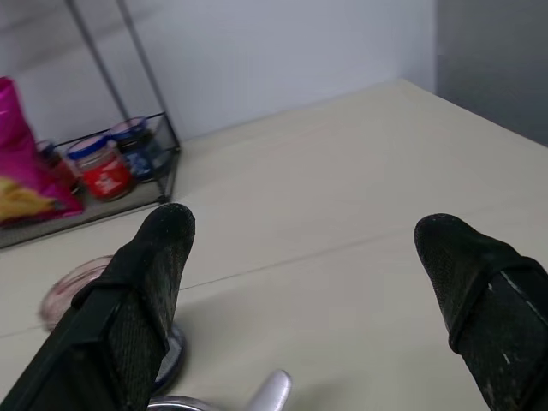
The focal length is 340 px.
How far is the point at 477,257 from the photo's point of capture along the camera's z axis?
72 mm

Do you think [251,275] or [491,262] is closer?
[491,262]

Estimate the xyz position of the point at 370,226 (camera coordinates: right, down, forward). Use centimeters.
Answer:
(9.0, 1.8, 30.3)

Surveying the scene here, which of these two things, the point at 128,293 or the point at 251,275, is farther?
the point at 251,275

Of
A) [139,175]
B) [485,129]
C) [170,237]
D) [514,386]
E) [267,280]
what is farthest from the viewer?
[139,175]

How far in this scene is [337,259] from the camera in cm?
27.8

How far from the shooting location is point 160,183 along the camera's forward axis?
1.516 ft

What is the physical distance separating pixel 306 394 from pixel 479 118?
16.35 inches

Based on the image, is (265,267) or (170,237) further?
(265,267)

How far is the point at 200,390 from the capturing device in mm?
204

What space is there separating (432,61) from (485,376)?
70.6 cm

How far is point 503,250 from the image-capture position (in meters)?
0.071

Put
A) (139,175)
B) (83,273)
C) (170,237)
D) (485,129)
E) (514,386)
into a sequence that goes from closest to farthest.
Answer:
(514,386)
(170,237)
(83,273)
(485,129)
(139,175)

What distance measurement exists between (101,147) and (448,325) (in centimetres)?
48.8

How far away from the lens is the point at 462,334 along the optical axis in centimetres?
7.9

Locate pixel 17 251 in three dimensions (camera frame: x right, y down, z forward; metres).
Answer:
(-0.335, 0.059, 0.441)

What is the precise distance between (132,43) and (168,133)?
157 mm

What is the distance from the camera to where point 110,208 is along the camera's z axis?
1.561 feet

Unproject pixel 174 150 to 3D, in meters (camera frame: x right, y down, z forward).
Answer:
(-0.164, -0.097, 0.576)

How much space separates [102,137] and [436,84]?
0.620 meters

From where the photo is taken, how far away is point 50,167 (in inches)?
18.73

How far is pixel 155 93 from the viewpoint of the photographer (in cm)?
59.3
